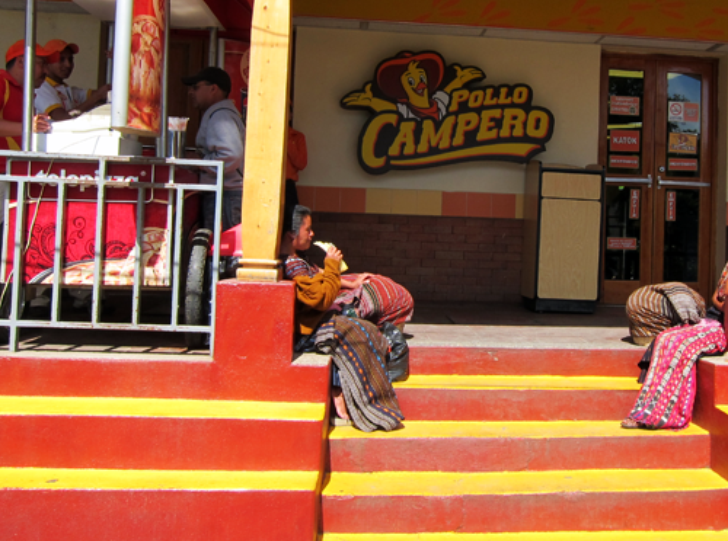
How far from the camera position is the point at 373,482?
11.8 feet

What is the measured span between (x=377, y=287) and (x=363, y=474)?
133cm

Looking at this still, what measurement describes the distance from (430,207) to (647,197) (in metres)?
2.56

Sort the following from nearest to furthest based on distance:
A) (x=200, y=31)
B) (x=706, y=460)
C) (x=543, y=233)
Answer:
1. (x=706, y=460)
2. (x=200, y=31)
3. (x=543, y=233)

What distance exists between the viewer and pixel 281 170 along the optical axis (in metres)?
3.74

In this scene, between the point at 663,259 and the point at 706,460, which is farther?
the point at 663,259

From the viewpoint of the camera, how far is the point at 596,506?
11.6 feet

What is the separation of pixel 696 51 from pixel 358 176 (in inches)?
162

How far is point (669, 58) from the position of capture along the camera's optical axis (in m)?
7.35

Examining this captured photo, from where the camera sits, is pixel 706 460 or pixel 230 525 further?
pixel 706 460

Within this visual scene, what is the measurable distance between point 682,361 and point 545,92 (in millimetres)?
4090

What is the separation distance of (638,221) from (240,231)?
5236mm

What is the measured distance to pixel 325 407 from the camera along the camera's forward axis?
3.64 metres

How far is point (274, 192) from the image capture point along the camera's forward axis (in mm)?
3721

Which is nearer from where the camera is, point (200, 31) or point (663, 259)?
point (200, 31)

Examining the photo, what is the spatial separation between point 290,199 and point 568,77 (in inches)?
147

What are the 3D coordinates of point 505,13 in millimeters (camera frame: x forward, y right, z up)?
(6435, 1437, 2601)

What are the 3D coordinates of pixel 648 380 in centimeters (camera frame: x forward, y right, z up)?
(406, 180, -69)

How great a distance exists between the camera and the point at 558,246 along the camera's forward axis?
6.71 m

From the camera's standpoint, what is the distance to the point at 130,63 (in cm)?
350

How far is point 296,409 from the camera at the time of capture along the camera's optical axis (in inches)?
141

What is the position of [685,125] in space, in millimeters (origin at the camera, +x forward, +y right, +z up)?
(7414, 3763, 1698)

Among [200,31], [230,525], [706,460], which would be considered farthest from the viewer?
[200,31]
